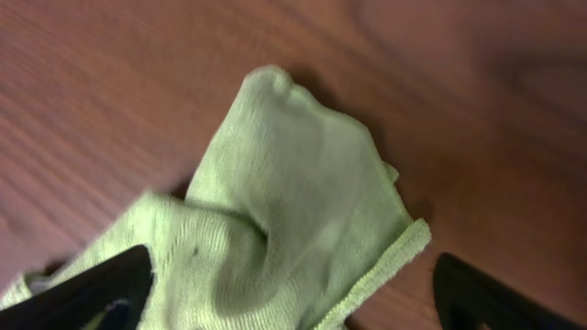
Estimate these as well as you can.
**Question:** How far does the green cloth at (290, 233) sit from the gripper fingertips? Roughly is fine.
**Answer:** around 9 cm

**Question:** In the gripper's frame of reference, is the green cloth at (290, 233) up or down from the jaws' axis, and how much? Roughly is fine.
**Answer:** 4 cm down

